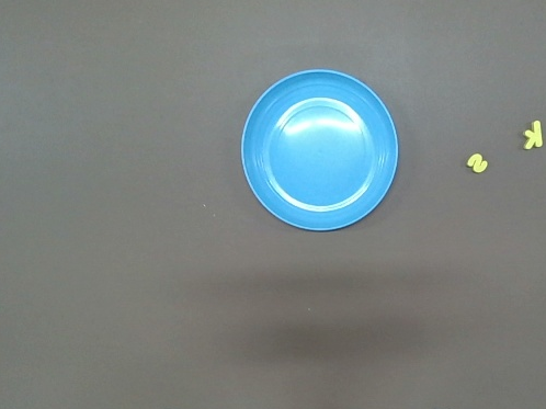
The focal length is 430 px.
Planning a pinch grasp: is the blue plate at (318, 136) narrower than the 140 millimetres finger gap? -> nope
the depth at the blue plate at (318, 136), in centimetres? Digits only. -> 54.7
